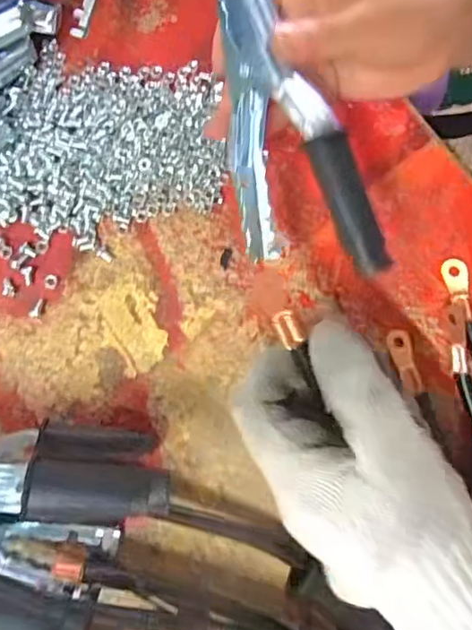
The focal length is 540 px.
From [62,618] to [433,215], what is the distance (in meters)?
0.276

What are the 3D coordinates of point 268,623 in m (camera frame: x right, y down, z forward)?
(0.015, 0.149, 0.319)

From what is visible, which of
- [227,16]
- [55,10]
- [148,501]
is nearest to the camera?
[227,16]

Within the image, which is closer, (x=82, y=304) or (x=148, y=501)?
(x=148, y=501)

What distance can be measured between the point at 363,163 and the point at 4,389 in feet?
0.839

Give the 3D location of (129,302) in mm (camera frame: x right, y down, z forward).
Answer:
(-65, -10, 333)

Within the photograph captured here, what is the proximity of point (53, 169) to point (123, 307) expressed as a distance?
0.315ft

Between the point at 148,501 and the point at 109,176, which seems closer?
the point at 148,501

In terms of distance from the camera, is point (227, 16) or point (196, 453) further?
point (196, 453)

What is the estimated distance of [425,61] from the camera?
259 mm

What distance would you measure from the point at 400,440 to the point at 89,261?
20.0 cm

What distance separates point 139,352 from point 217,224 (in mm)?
89

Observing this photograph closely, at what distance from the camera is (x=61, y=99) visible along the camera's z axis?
1.090 ft

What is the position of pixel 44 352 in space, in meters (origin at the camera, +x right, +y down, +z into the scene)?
(-0.113, 0.019, 0.330)

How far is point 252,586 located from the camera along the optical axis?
331 mm

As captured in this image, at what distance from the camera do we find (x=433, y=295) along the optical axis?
13.30 inches

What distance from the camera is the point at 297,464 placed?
0.789ft

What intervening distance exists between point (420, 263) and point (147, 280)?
0.167 m

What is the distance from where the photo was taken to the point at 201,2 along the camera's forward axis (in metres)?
0.349

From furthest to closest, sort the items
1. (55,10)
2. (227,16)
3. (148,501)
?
(55,10), (148,501), (227,16)

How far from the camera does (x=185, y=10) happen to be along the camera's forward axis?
13.57 inches

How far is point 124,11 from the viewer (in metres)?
0.342

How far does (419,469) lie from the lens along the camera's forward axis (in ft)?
0.762
